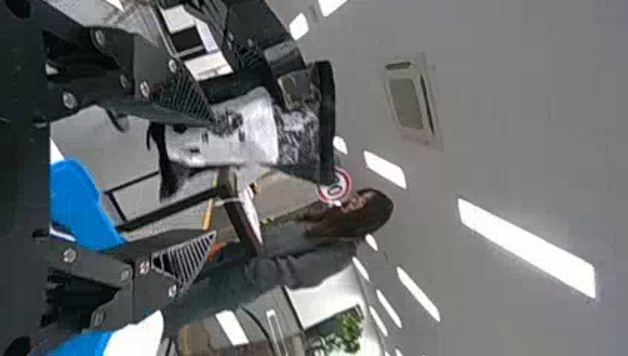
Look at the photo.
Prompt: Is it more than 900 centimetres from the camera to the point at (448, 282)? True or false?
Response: false

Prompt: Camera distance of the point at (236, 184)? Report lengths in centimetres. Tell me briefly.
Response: The point at (236, 184) appears at a camera distance of 134.6 centimetres.

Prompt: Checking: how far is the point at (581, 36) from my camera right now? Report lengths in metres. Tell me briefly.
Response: The estimated depth of the point at (581, 36) from the camera is 1.640 metres.

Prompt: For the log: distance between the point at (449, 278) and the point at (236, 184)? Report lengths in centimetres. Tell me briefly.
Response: distance from the point at (449, 278) to the point at (236, 184) is roughly 341.5 centimetres

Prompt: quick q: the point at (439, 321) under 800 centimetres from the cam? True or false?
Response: true

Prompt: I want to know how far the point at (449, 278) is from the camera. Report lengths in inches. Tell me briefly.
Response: The estimated depth of the point at (449, 278) from the camera is 153.2 inches.

